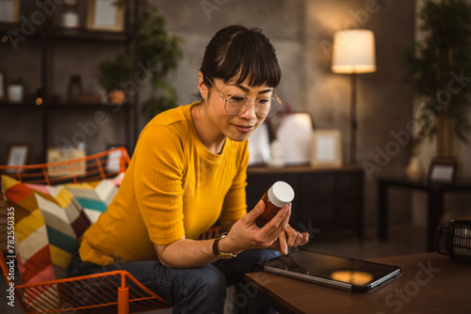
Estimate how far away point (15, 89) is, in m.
3.07
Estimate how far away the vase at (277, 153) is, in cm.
351.0
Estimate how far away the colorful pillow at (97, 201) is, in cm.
167.6
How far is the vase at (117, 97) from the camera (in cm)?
320.7
